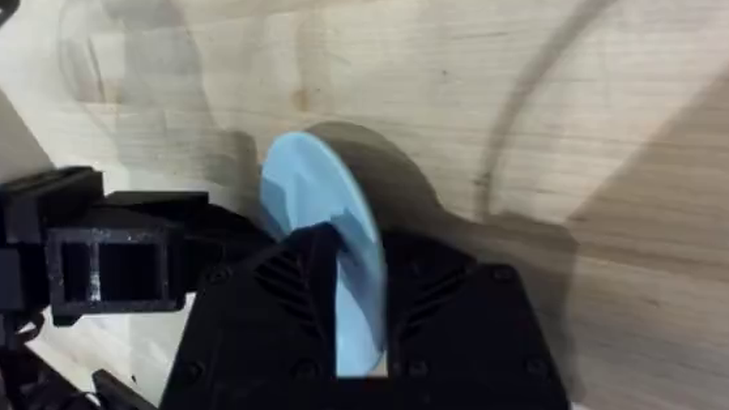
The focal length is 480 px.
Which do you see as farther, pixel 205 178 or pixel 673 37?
pixel 205 178

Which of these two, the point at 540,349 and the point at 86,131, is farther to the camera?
the point at 86,131

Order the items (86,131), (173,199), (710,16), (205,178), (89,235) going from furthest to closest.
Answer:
(86,131) → (205,178) → (173,199) → (89,235) → (710,16)

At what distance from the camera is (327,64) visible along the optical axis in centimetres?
21.3

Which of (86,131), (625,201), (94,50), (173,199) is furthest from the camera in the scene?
(86,131)

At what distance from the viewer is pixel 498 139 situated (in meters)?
0.18

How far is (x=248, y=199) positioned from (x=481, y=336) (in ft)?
0.56

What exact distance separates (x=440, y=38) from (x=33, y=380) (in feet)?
5.55

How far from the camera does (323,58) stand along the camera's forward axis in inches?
8.41

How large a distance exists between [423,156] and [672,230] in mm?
90

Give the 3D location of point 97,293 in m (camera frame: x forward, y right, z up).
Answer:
(0.198, -0.112, -0.037)

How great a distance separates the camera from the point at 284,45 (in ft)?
0.74

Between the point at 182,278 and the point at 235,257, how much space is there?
2.6 centimetres

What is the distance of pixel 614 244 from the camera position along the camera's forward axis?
16.2cm

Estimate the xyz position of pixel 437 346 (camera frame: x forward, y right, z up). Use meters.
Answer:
(0.142, 0.021, -0.042)

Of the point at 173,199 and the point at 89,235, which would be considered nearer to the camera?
the point at 89,235

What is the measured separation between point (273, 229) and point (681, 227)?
6.64 inches

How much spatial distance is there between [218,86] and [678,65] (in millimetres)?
213

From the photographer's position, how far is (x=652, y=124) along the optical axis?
0.15m

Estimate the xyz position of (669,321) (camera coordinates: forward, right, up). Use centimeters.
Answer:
(15.9, 10.1, -3.9)

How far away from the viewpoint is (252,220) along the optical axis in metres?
0.28

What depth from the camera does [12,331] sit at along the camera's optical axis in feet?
0.63

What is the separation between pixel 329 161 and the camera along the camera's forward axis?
0.18 metres
